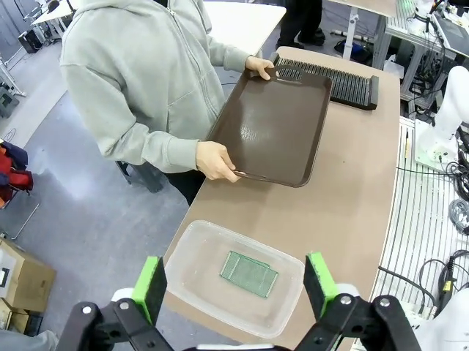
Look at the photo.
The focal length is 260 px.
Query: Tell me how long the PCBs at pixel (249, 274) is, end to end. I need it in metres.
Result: 0.150 m
